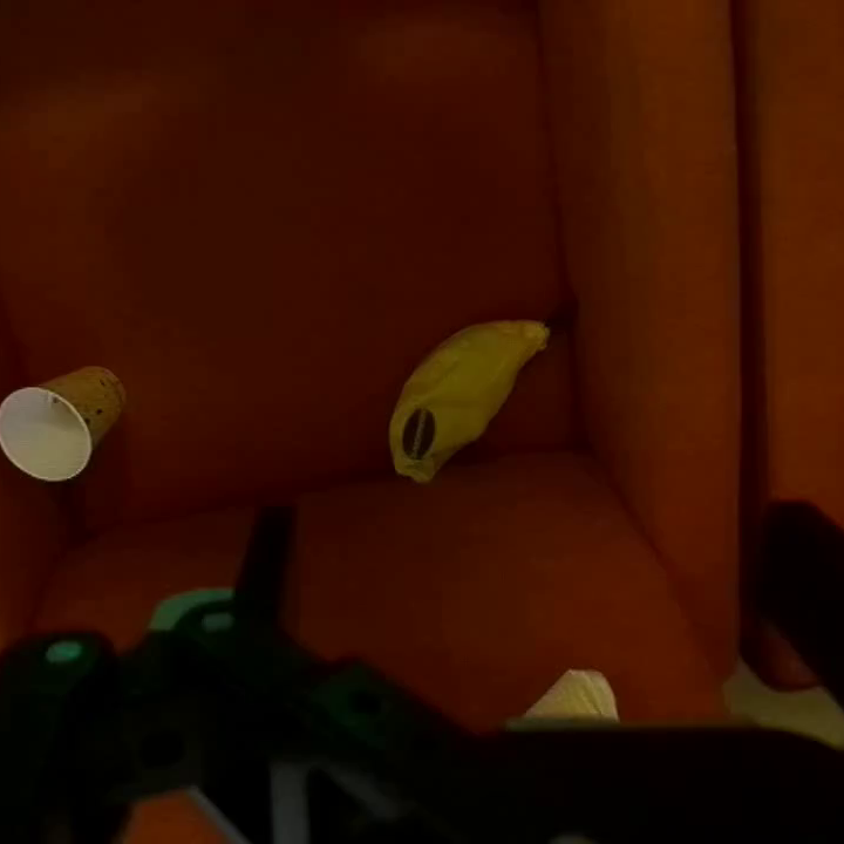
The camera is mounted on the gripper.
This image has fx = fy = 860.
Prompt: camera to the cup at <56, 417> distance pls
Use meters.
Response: Its depth is about 0.777 m.

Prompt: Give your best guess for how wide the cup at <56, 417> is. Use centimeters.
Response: 11.3 cm, roughly.

